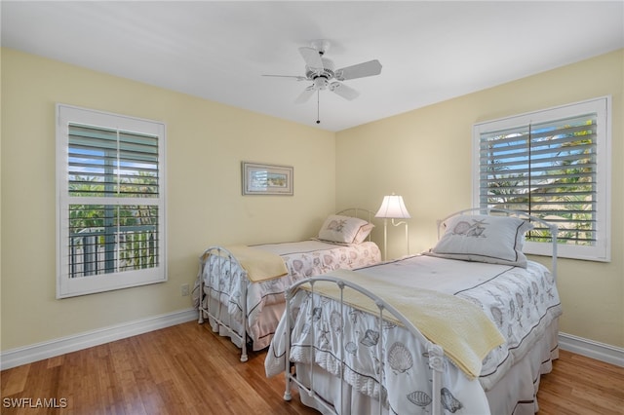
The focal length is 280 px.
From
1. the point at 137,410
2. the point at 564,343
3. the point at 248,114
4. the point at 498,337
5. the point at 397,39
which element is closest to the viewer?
the point at 498,337

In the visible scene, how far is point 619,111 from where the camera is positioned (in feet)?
7.06

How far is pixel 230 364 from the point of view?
217 cm

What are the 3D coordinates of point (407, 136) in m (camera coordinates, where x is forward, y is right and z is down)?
(3.52, 1.21, -0.90)

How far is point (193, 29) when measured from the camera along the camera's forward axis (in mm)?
1921

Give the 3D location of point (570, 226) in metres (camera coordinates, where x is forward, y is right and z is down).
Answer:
(2.36, 2.21, 0.16)

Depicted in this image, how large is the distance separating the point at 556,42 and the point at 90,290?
428 cm

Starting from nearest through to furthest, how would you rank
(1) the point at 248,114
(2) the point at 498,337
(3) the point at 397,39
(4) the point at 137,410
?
1. (2) the point at 498,337
2. (4) the point at 137,410
3. (3) the point at 397,39
4. (1) the point at 248,114

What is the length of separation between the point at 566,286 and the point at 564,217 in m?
0.60

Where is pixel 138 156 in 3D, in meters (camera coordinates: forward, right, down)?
(2.71, -1.70, -0.50)

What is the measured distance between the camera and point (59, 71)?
2354 mm

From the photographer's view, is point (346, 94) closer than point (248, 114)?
Yes

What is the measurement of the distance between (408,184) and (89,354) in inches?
145

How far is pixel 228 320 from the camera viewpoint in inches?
102

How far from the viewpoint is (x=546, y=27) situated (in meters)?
1.89

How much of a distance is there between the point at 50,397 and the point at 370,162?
3838 mm

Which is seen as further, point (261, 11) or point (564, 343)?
point (564, 343)

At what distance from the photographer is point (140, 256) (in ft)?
8.93

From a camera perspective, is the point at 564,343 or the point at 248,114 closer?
the point at 564,343

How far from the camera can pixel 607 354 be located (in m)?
2.19

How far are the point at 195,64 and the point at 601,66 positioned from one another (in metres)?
3.35

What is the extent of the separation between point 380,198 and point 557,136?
6.34 feet

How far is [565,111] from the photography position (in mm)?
2363
